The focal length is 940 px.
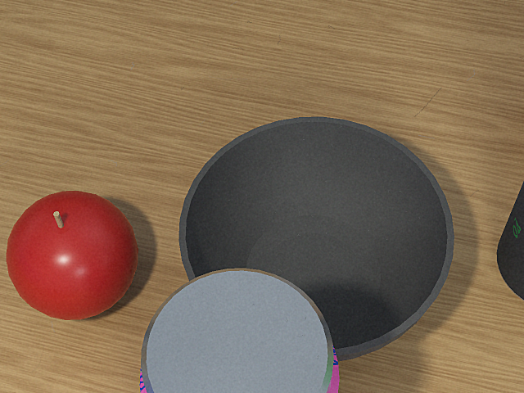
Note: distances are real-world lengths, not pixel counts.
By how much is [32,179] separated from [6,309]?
74mm

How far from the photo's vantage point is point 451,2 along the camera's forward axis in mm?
546

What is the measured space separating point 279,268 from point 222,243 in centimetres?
3.1

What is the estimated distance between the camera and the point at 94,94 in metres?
0.516

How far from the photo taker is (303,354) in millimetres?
296

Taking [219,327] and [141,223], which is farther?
[141,223]

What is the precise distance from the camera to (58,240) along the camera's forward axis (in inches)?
16.00

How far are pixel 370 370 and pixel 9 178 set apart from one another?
210 mm

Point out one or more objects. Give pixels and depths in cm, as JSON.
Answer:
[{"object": "bowl", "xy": [326, 223], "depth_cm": 46.5}]

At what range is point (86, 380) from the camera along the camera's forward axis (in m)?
0.430

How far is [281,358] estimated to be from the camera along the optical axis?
29.6 centimetres

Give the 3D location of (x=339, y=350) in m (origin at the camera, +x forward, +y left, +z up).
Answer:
(0.383, -0.032, -0.063)

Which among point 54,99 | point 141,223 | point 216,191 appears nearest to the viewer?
point 216,191

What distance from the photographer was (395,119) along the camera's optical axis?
19.83 inches

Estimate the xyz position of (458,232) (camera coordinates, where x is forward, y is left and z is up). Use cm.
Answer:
(46.7, -9.8, -1.8)

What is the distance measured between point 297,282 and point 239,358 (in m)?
0.156

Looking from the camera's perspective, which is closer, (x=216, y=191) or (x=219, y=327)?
(x=219, y=327)

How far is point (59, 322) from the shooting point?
1.461 feet
